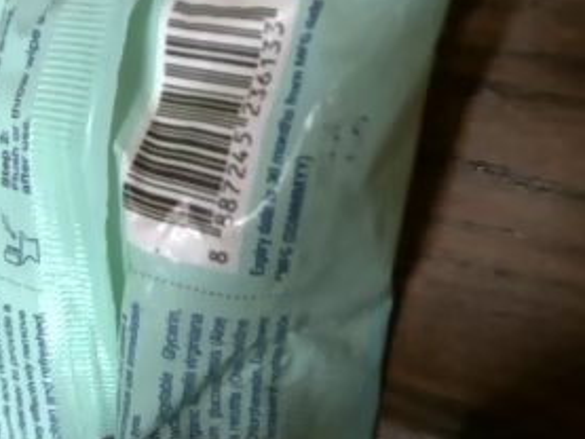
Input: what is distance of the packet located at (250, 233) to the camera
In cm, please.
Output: 7.7 centimeters
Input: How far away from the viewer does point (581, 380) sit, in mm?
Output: 87 millimeters
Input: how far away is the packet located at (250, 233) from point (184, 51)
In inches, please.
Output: 0.8 inches
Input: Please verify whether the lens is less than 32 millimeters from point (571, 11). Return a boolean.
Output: False
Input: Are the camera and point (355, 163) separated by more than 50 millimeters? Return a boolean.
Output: True
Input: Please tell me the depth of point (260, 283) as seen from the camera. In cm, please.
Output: 7.9 centimeters
